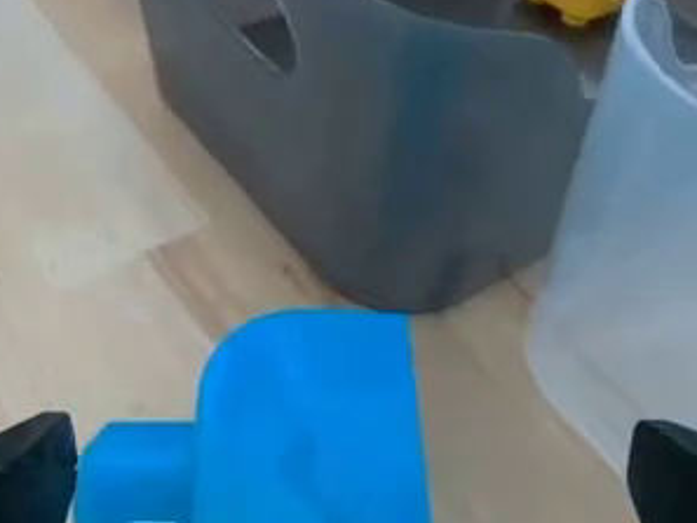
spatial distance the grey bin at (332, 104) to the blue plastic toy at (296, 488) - 7cm
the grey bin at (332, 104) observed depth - 15cm
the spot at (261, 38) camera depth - 17cm
